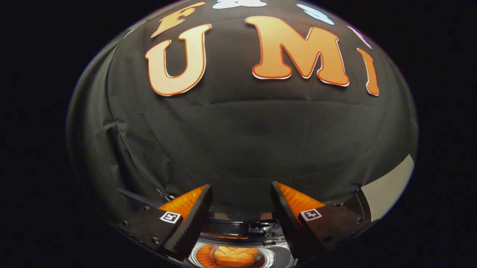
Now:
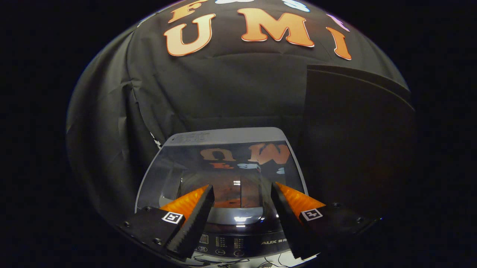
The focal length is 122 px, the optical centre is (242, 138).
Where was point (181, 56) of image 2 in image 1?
[168, 96]
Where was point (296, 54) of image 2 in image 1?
[326, 101]
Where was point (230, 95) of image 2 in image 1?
[235, 156]
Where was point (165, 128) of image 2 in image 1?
[162, 175]
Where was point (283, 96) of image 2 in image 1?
[300, 157]
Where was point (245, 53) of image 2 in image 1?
[257, 99]
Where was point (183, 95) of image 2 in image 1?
[178, 147]
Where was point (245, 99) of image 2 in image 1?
[254, 161]
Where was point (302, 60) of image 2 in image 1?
[331, 110]
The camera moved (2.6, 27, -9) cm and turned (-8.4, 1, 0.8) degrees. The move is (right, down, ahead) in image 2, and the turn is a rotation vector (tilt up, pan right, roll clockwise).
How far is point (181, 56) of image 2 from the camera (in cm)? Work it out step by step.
Same point in image 1: (168, 96)
Lens distortion: too large to triangulate
Depth by eye ≈ 45.8 cm
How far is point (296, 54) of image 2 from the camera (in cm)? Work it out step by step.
Same point in image 1: (326, 101)
Lens distortion: too large to triangulate
Depth by eye ≈ 41.5 cm
